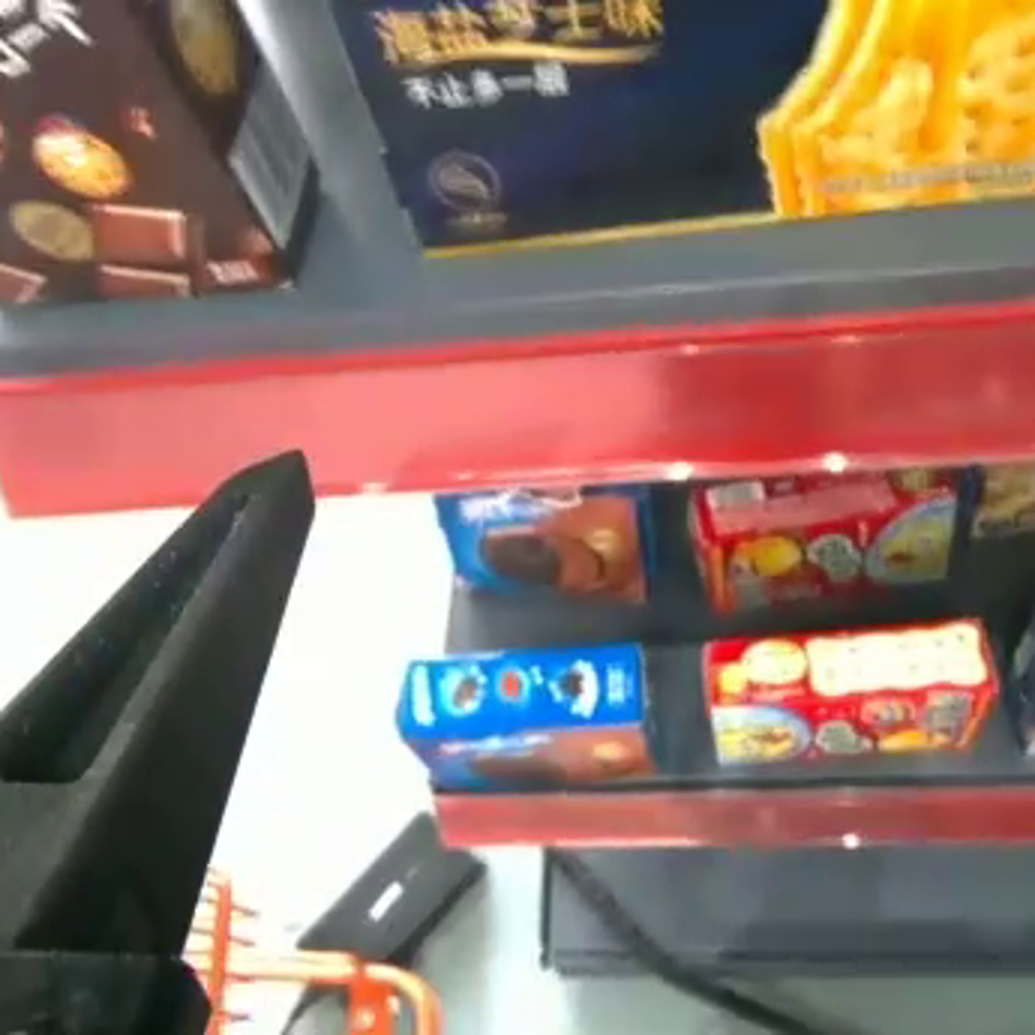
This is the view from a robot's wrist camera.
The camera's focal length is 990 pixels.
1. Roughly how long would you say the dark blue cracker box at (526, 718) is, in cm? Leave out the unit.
13.0
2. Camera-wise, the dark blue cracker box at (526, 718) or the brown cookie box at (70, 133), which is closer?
brown cookie box
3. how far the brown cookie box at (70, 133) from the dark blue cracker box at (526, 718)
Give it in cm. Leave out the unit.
35.8
